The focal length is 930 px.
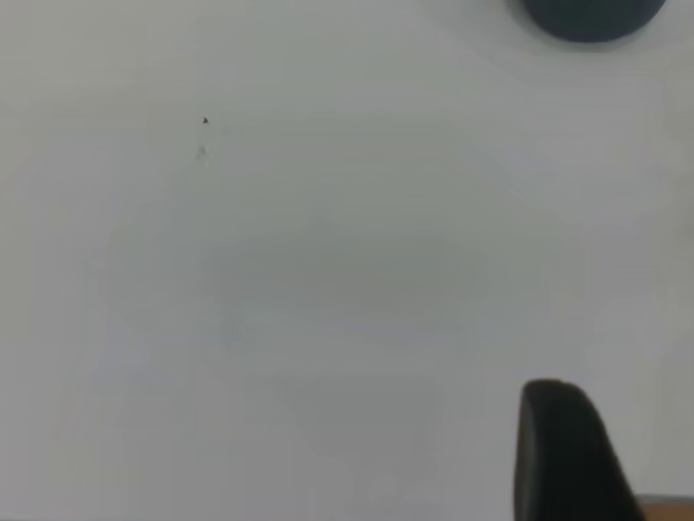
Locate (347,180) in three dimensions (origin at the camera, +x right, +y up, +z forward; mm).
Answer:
(0, 46, 533)

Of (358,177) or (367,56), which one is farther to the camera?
(367,56)

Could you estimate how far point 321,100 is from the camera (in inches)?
21.89

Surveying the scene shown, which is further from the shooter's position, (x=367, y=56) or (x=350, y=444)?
(x=367, y=56)

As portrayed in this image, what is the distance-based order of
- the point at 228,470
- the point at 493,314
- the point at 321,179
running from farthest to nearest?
1. the point at 321,179
2. the point at 493,314
3. the point at 228,470

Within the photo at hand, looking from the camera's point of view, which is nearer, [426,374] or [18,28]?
[426,374]

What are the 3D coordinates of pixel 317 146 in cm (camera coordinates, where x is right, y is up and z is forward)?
(-1.7, 6.7, 54.3)

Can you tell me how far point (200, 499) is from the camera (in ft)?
1.514

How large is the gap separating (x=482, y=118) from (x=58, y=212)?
25.1 centimetres

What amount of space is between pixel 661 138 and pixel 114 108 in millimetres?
323

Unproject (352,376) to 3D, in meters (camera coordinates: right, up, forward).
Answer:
(0.003, -0.061, 0.485)

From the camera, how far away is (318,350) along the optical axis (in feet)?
1.611

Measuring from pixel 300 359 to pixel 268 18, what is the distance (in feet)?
0.743

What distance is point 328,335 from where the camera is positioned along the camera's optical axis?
49.4 centimetres

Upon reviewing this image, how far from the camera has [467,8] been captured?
583 mm

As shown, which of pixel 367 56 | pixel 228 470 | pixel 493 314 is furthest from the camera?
pixel 367 56

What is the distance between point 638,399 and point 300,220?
8.00 inches

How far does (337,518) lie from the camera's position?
0.456m

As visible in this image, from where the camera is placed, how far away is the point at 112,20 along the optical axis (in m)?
0.583

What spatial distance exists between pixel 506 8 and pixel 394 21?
71mm

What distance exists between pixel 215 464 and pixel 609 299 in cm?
22.4

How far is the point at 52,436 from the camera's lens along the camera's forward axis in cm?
47.6

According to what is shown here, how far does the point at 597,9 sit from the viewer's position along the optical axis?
54.0cm
